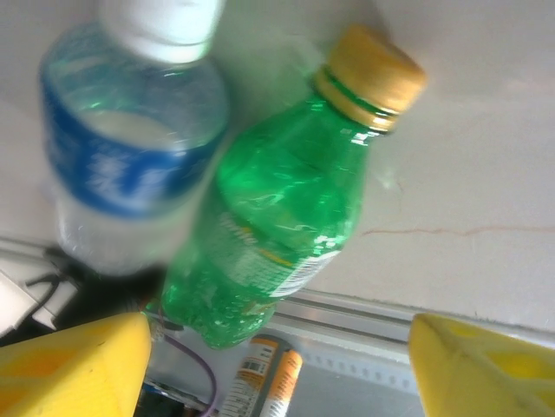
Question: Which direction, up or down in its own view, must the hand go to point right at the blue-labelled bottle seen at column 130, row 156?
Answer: up

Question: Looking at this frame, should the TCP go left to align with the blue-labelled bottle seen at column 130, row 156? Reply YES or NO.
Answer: YES

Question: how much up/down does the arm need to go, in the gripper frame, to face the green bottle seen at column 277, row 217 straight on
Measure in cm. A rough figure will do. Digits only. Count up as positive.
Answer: 2

